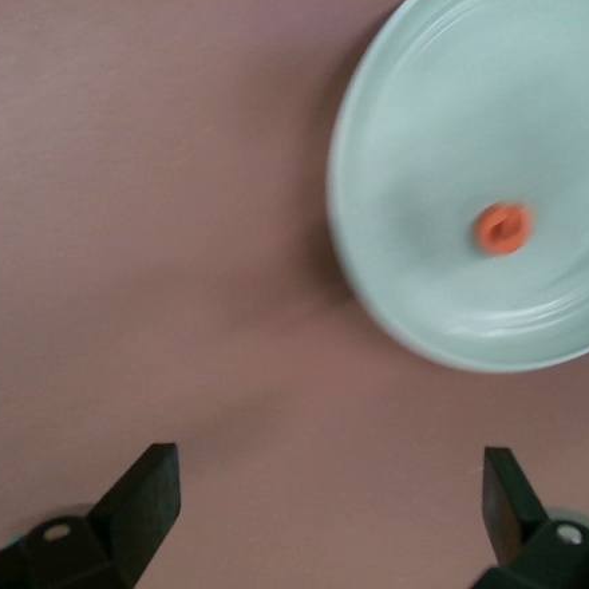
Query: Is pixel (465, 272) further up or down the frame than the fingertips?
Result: up
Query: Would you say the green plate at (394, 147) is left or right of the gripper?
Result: right
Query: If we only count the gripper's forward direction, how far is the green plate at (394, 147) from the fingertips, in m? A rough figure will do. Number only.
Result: 0.08
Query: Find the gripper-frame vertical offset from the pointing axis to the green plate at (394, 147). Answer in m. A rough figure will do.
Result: up: 0.11
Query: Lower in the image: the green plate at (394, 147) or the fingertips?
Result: the fingertips
